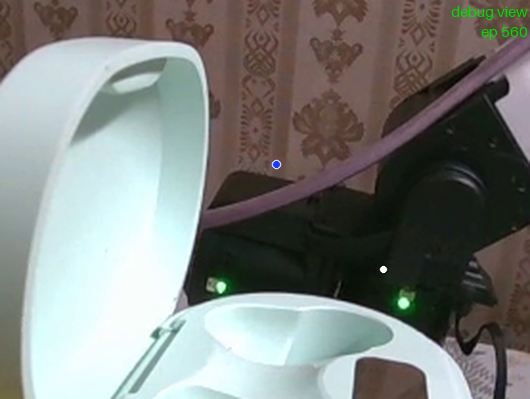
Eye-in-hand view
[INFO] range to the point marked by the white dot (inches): 12.6
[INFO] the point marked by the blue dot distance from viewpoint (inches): 28.9
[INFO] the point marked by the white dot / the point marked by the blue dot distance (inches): 16.5
